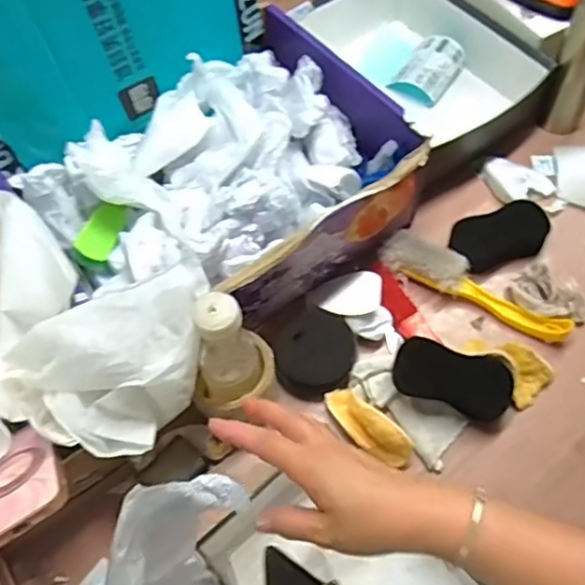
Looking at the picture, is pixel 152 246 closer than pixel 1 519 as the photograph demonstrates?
No

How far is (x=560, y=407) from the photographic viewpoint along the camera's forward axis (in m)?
0.66

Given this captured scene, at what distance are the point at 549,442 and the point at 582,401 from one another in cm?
6.3

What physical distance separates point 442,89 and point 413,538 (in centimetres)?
68.2

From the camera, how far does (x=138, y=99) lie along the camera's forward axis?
29.22 inches

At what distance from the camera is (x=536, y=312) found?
697 millimetres

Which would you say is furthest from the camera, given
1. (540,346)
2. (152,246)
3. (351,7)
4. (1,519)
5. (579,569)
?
(351,7)

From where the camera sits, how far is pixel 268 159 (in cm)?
69.9

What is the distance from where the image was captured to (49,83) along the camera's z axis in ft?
2.20

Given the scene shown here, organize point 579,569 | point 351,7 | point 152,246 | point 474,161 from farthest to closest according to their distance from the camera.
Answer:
point 351,7 > point 474,161 > point 152,246 > point 579,569

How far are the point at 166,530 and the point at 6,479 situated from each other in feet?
0.47

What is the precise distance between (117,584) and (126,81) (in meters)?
0.52

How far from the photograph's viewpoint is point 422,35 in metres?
0.93

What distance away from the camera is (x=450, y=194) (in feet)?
2.71

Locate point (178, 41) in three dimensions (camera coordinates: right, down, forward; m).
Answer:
(-0.130, -0.286, 0.720)

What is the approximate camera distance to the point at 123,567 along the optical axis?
0.45 metres

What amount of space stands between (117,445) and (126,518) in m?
0.11

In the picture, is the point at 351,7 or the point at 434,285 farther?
the point at 351,7

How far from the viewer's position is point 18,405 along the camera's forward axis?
1.932ft

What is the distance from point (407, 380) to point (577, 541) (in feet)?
1.04

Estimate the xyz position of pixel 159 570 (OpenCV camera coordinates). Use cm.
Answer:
(-10.3, 21.7, 48.7)

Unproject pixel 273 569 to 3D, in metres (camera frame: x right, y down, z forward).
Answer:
(-0.013, 0.188, 0.421)

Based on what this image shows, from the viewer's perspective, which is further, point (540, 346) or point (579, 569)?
point (540, 346)
